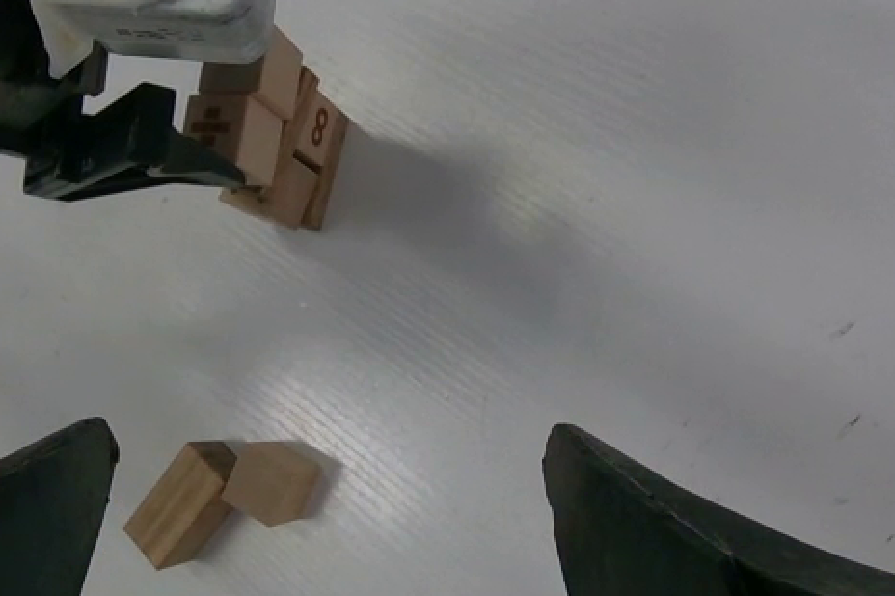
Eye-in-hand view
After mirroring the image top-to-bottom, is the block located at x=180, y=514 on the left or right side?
left
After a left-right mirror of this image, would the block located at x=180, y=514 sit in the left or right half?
right
